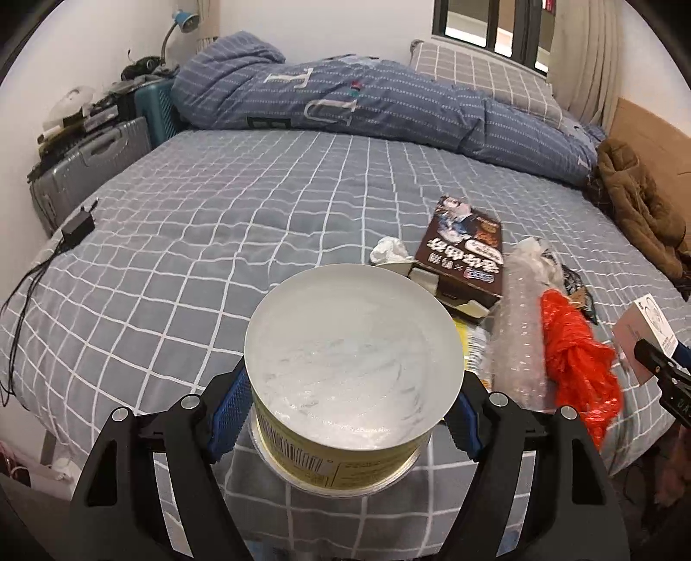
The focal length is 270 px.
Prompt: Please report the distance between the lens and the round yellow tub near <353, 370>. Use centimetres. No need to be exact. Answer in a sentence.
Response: The image puts the round yellow tub near <353, 370> at a depth of 7 centimetres.

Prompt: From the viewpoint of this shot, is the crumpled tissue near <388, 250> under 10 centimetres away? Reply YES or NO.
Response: NO

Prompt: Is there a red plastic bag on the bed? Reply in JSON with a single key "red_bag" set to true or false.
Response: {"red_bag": true}

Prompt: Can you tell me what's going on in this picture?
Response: A gripper holds a round tub with a pale lid above a bed with a grey checked sheet, where boxes, plastic bags and other odds and ends are scattered near a rolled-up blue quilt.

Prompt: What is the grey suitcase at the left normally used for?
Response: It is used for carrying clothes and belongings when travelling.

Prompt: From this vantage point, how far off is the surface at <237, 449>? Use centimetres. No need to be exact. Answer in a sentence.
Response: The camera sees the surface at <237, 449> at a depth of 14 centimetres.

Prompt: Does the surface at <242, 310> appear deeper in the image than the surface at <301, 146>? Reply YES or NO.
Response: NO

